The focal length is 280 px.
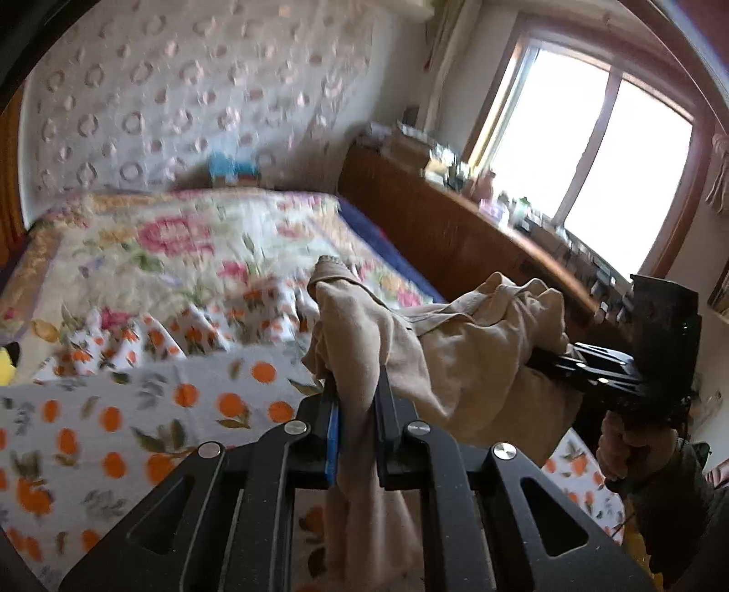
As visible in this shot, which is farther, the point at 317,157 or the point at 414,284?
the point at 317,157

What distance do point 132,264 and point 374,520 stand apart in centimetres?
79.3

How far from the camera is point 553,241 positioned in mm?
1215

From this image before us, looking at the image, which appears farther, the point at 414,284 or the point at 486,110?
the point at 486,110

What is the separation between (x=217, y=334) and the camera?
48.1 centimetres

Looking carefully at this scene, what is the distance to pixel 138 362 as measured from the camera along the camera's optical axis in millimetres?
384

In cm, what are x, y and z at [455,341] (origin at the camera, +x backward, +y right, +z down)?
(-18.0, 6.6, 2.3)

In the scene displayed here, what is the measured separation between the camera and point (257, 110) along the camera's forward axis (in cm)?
134.1

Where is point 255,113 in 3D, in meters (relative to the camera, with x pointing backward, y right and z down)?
(-1.349, -0.621, -1.184)

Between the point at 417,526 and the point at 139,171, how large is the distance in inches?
75.22

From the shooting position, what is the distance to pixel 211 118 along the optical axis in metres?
1.222

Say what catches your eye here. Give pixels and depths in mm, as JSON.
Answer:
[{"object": "orange-print sheet", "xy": [136, 419], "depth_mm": 140}, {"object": "beige garment", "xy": [460, 346], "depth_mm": 178}, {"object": "blue box", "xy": [228, 166], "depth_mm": 1396}, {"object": "floral quilt", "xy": [182, 237], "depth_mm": 726}]

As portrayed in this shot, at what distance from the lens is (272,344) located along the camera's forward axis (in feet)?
0.781

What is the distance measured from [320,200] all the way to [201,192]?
1.817ft

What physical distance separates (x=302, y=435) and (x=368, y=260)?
3.089ft

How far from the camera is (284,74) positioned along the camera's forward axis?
1.236 metres

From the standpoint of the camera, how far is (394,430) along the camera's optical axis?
3.16 inches

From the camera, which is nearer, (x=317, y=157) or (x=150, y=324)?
(x=150, y=324)
